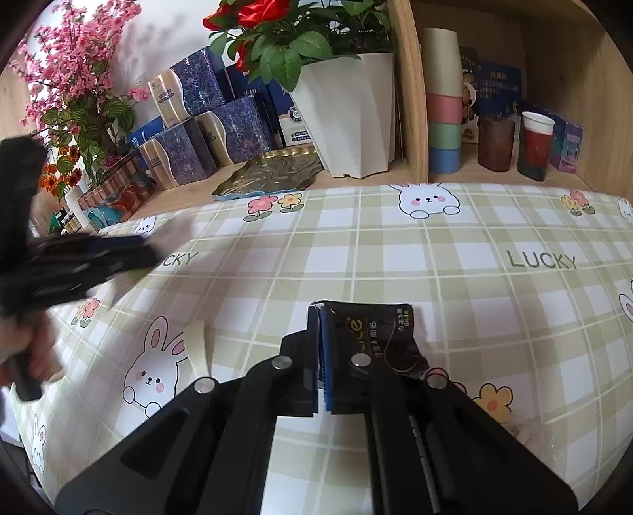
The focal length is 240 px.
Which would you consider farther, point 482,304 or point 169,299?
point 169,299

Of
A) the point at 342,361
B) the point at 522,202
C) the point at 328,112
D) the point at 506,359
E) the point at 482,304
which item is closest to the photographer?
the point at 342,361

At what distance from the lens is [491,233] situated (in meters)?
0.19

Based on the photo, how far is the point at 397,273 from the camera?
0.18 metres

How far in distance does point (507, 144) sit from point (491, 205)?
0.19 m

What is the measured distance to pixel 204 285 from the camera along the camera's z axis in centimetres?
21.8

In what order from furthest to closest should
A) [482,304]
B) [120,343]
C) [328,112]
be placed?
[328,112] → [120,343] → [482,304]

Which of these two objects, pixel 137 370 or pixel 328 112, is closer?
pixel 137 370

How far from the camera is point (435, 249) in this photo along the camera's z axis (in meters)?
0.19

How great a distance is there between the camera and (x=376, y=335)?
13.5cm

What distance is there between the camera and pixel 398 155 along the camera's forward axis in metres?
0.38

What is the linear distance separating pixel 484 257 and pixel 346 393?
0.17 metres

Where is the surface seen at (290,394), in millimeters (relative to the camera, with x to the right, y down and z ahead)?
(-9, 46, 70)

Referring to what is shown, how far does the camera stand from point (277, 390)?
0.07 metres

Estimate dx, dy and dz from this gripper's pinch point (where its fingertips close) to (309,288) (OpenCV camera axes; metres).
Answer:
(-0.007, -0.010, 0.061)

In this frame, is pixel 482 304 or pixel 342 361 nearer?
pixel 342 361

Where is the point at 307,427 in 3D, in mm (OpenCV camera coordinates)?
(-6, 98, 112)

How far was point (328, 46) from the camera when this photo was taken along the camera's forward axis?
175 mm

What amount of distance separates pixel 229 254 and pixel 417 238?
18.6 centimetres

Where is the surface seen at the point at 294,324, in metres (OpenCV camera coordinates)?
(-0.016, 0.050, 0.168)

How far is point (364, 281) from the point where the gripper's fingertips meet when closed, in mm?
67

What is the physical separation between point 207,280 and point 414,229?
0.20m

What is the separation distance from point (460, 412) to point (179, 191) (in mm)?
679

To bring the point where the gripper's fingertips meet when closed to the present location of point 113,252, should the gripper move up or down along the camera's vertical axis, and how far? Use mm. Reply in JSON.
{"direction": "up", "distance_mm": 38}

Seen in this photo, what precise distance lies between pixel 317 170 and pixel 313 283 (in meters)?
0.29

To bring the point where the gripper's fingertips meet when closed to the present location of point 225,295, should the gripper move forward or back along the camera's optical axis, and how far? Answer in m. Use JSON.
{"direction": "forward", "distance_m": 0.073}

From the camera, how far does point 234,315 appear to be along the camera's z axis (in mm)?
184
